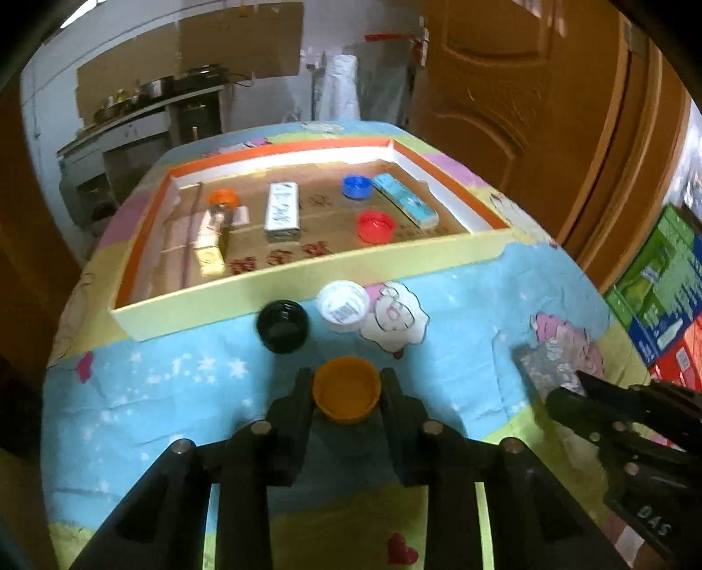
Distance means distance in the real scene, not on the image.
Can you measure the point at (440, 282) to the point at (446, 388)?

~0.082 metres.

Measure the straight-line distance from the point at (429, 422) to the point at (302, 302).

~0.109 metres.

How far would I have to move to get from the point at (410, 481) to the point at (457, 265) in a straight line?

~0.171 metres.

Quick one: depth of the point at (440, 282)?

~0.188 metres.

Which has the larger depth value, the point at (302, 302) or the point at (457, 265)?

The point at (457, 265).

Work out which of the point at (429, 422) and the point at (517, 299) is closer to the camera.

The point at (429, 422).

